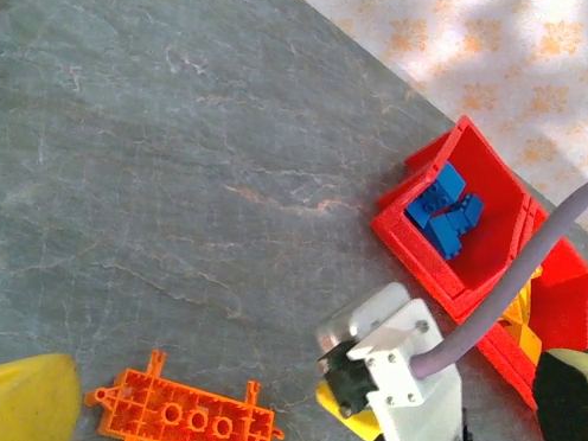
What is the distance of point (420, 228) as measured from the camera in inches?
17.69

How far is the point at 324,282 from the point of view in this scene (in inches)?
15.41

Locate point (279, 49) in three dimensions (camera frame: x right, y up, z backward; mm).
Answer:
(-16, 182, -489)

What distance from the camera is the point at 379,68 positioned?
0.599m

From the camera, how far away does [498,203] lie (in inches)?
20.78

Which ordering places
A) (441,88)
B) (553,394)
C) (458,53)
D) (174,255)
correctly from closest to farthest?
(553,394) < (174,255) < (458,53) < (441,88)

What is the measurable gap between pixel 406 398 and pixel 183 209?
8.80 inches

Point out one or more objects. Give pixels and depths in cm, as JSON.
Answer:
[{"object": "long orange lego", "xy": [187, 422], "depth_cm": 26.0}]

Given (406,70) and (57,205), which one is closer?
(57,205)

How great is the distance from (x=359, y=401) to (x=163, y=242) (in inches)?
7.54

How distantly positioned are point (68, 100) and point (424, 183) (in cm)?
29.2

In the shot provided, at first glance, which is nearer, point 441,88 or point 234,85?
point 234,85

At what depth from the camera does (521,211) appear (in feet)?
1.590

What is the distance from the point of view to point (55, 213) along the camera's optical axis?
0.939ft

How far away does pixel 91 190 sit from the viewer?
1.004 feet

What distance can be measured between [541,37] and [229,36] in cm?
40.0

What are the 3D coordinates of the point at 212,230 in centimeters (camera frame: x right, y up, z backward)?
(-6.0, -0.7, -34.8)

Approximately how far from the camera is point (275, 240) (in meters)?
0.379
